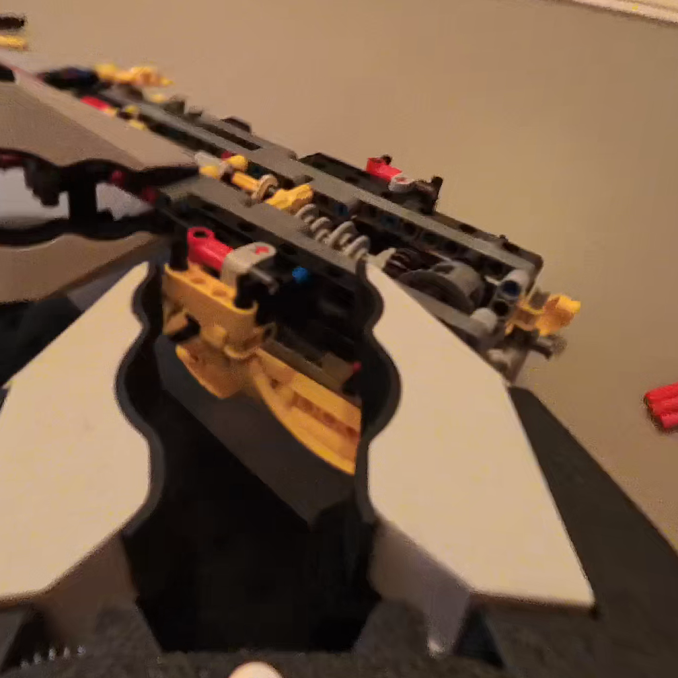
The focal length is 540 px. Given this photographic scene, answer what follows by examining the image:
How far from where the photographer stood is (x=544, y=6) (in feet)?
0.97

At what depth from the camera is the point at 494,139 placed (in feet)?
0.89

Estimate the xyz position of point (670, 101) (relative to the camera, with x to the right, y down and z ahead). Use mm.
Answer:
(146, -108, 265)

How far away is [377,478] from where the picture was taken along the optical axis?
78 millimetres

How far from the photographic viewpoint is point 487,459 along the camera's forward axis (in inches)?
3.27

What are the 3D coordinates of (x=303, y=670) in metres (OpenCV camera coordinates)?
(-0.004, 0.031, 0.052)

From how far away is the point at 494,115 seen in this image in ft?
0.91

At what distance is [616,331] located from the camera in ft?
0.75

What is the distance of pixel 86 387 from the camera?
8.7 cm

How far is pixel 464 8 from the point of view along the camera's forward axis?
30.5cm

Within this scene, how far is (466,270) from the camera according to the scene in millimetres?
156
